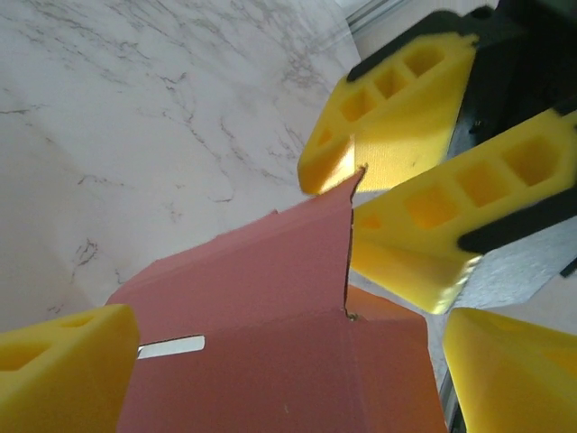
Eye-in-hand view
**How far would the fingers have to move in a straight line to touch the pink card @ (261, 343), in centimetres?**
1

